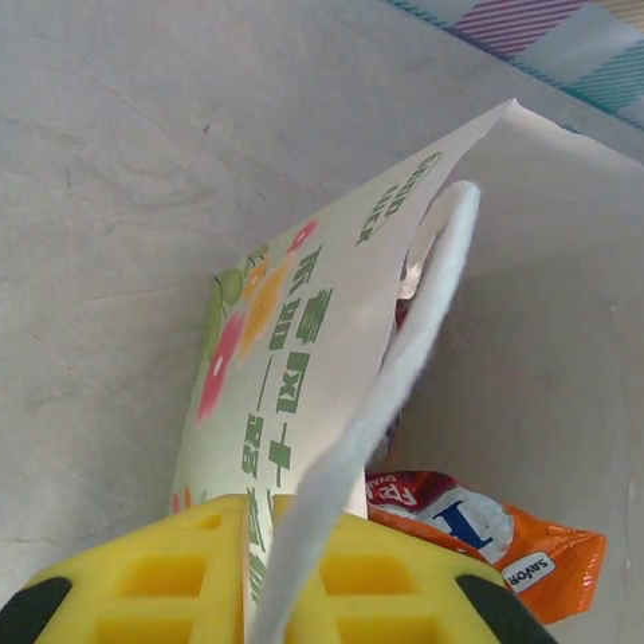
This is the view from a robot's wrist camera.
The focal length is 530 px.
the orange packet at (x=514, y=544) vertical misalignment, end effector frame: 8 centimetres down.
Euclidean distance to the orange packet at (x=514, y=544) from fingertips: 14 centimetres.
